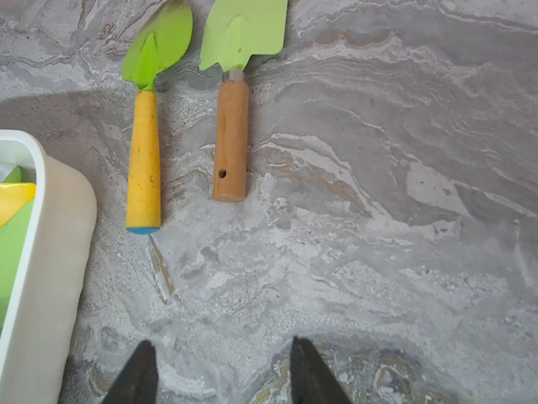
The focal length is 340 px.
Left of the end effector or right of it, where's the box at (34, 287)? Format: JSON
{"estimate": "left"}
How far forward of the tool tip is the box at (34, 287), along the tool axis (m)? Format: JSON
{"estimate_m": 0.095}
